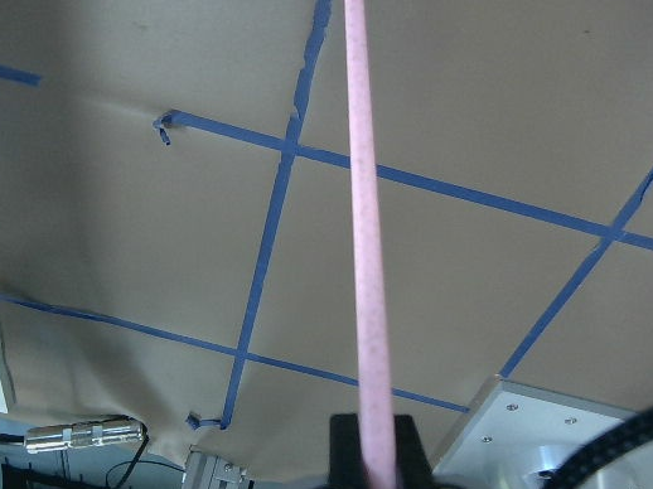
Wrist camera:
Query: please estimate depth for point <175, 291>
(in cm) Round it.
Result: ~52 centimeters
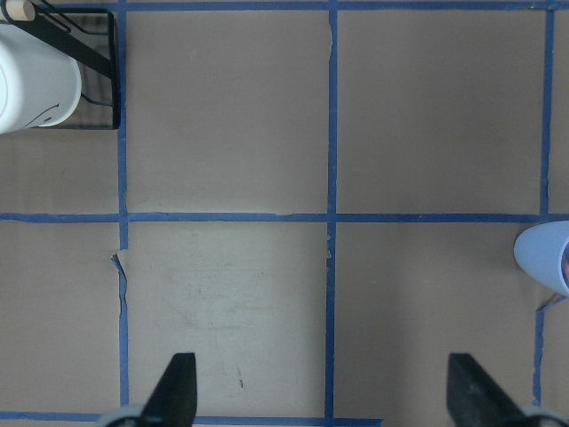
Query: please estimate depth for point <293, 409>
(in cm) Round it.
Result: ~48 centimeters
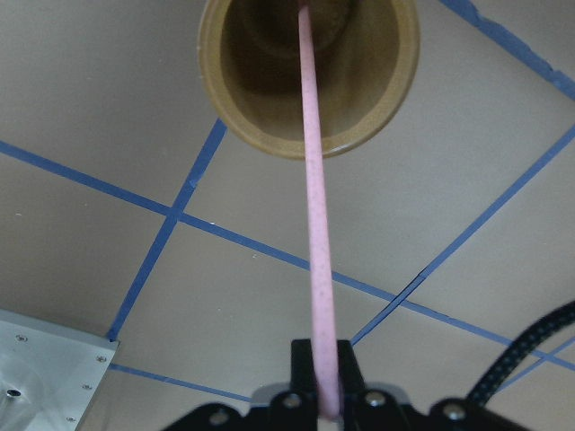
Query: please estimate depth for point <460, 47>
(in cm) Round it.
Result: ~28 centimeters
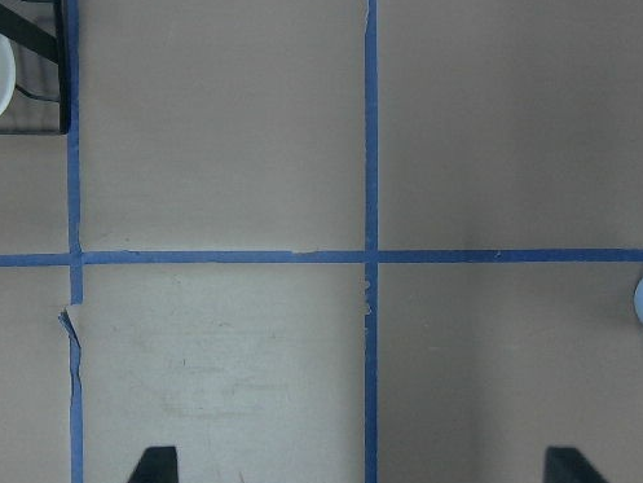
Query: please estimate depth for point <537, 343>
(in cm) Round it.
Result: ~48 centimeters
